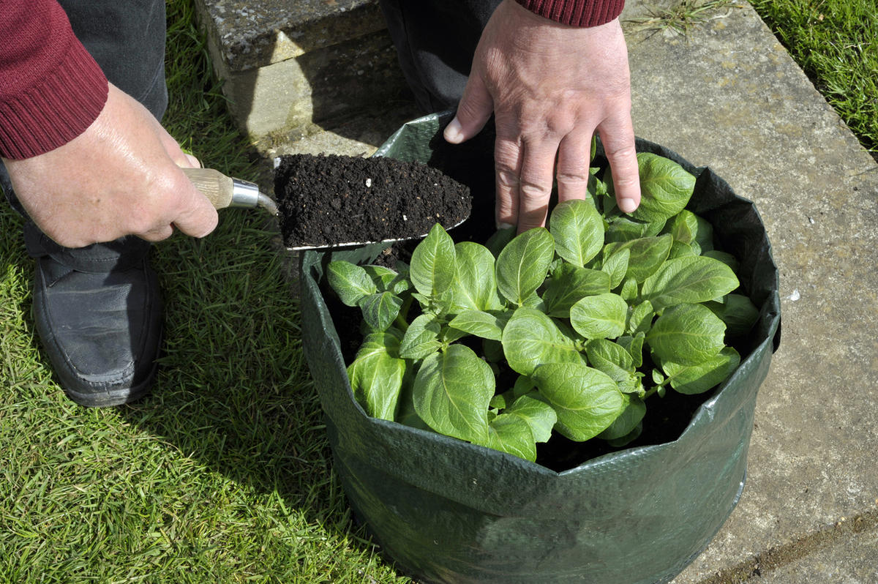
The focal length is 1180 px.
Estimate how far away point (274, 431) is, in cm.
122.6
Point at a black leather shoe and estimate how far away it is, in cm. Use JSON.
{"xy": [96, 317], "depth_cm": 128.6}
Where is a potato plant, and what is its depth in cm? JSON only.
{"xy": [549, 321], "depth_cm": 94.1}
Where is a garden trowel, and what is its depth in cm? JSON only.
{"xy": [254, 197], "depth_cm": 109.4}
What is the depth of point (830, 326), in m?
1.244
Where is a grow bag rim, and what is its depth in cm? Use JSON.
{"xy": [604, 458], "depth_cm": 85.6}
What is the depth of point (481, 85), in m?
1.008
